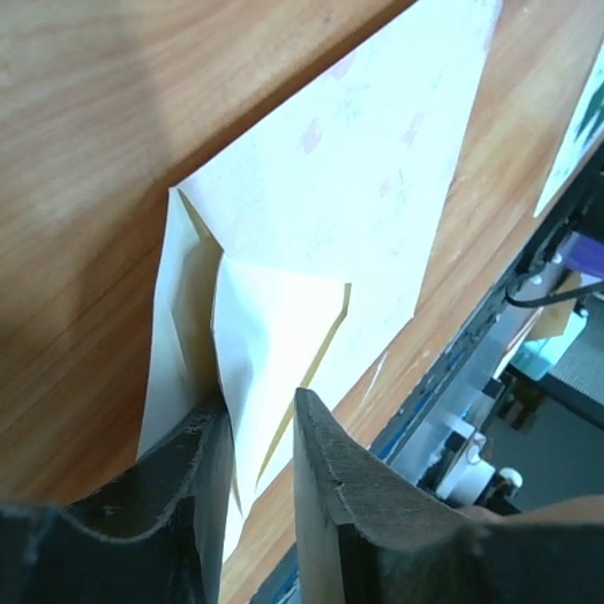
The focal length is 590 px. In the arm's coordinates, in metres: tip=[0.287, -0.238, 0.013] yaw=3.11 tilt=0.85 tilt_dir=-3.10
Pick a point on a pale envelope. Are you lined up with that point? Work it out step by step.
Pale envelope: at (317, 196)
Going straight down, the gripper lands at: (248, 388)
Error right in the image ≈ 0.026 m
Error up in the image ≈ 0.046 m
Image right, in the arm's axes = (cos(yaw), sin(yaw)) = (cos(3.11), sin(3.11)) = (-1.000, 0.032)
Image up, in the arm's axes = (-sin(yaw), cos(yaw)) = (-0.032, -1.000)
Move = error right × image right + error up × image up = 0.026 × (-1.000, 0.032) + 0.046 × (-0.032, -1.000) = (-0.027, -0.045) m
New position = tip + move = (0.287, -0.238) + (-0.027, -0.045) = (0.260, -0.283) m
Distance to move = √((-0.027)² + (-0.045)²) = 0.052 m
Lined up (within 0.02 m)? 0.052 ≥ 0.02, so no
